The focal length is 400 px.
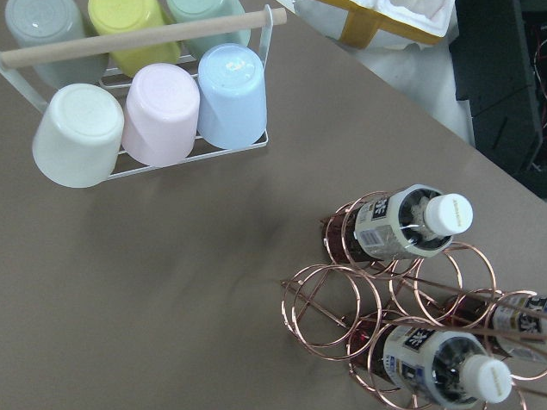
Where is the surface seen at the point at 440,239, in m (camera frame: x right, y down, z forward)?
(0.135, 0.027, 0.323)

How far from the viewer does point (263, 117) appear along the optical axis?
39.4 centimetres

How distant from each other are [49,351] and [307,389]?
29.2cm

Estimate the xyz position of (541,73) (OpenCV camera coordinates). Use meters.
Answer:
(0.422, -0.207, 0.629)

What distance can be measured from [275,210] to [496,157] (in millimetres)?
343

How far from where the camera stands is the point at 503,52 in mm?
558

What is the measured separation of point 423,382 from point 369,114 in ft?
1.109

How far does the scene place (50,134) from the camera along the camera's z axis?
1.057 feet

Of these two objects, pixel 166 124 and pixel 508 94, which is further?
pixel 508 94

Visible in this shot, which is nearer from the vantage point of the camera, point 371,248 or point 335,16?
point 371,248

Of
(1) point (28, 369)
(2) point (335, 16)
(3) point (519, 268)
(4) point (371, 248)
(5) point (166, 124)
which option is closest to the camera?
(5) point (166, 124)

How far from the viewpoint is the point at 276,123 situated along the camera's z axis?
0.513 meters

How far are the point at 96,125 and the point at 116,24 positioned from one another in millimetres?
91

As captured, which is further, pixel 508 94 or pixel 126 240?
pixel 508 94

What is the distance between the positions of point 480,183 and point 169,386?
0.467 m

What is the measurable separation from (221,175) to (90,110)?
0.193 metres

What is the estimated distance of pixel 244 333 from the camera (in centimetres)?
46.7

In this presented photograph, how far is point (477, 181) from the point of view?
21.16 inches

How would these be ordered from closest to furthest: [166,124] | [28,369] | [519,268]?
1. [166,124]
2. [28,369]
3. [519,268]

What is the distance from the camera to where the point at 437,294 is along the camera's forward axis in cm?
50.7

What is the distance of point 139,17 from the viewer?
34.3 cm

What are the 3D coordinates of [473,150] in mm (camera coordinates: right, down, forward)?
(271, -74, 544)

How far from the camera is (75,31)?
1.121 feet
